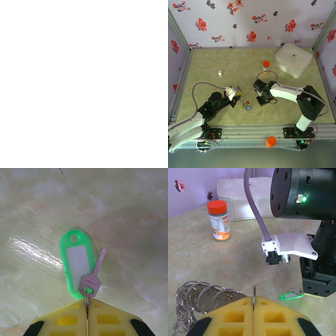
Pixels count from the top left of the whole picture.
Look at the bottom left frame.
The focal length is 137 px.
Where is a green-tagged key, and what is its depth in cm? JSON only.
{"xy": [93, 273], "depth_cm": 10.1}
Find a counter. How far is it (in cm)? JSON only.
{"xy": [139, 210], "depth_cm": 9.0}
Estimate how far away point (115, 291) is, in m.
0.11
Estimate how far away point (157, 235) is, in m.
0.10
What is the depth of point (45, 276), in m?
0.11
